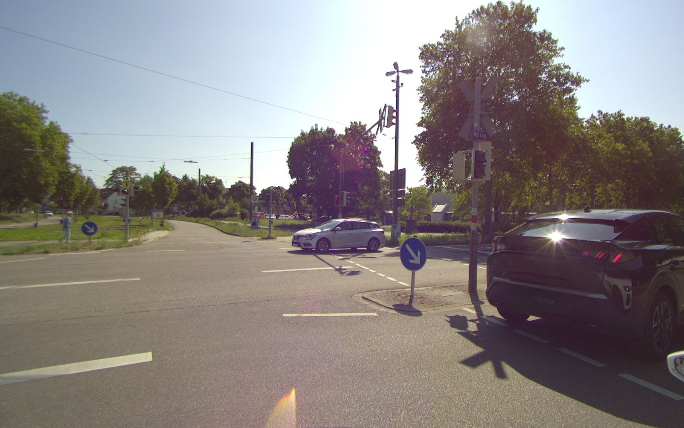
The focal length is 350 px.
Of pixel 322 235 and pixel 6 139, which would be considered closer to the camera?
pixel 322 235

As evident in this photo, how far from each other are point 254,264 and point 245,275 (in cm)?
188

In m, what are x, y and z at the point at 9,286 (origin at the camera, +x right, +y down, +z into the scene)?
(-6.24, 1.24, 6.52)

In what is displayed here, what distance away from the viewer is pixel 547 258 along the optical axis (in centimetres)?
342

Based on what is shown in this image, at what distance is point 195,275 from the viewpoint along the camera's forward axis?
319 inches

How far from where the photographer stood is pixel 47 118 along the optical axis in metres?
46.9

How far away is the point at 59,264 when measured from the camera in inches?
368

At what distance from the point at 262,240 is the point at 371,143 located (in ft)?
92.7

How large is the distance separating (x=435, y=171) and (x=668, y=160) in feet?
145

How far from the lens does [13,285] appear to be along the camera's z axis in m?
6.58

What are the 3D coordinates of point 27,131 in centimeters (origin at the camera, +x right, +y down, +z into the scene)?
(-3964, -1020, 4389)

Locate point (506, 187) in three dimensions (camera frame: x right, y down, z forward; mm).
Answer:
(16214, -2762, 35167)

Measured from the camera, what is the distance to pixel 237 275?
26.5 ft

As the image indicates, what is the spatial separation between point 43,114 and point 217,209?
96.4 feet

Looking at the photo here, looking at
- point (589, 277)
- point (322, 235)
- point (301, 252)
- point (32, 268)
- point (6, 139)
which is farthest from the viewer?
point (6, 139)

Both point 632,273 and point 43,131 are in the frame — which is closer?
point 632,273

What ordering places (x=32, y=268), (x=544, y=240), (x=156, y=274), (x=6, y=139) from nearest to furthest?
(x=544, y=240), (x=156, y=274), (x=32, y=268), (x=6, y=139)

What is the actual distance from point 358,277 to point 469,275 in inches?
158

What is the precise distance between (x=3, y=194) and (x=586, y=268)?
79.0m

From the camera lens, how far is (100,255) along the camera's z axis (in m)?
11.1

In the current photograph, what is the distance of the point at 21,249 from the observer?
1255 centimetres

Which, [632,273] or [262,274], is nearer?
[632,273]

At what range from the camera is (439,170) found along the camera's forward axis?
1153 inches
